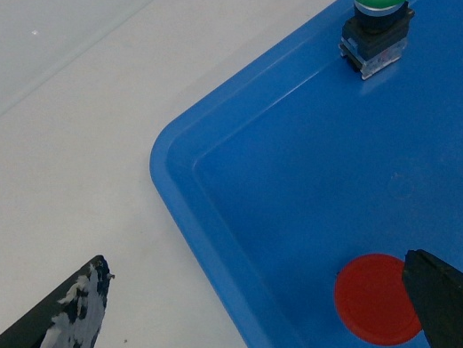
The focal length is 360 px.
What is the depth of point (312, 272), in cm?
23.5
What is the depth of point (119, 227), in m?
0.285
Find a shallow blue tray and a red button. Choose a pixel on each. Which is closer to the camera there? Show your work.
Shallow blue tray: pixel (307, 167), depth ≈ 25.9 cm
Red button: pixel (374, 306), depth ≈ 15.6 cm
Comparison: 15.6 < 25.9
Answer: red button
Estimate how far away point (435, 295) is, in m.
0.088
